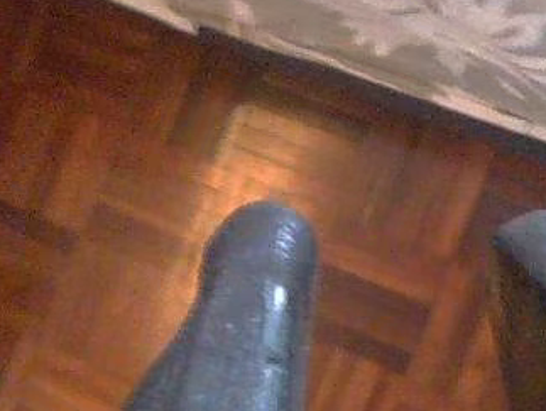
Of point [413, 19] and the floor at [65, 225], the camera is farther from the floor at [65, 225].
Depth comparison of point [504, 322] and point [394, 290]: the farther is point [394, 290].
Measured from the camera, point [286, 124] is 70.3 cm away.
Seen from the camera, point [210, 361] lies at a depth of 6.4 cm.
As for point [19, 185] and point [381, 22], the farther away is point [19, 185].
